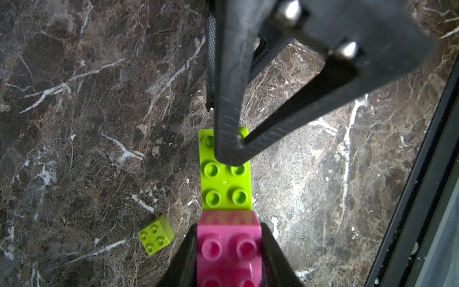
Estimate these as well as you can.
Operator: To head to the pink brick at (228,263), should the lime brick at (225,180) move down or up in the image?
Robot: down
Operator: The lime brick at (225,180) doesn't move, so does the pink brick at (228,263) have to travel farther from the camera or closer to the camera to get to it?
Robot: farther
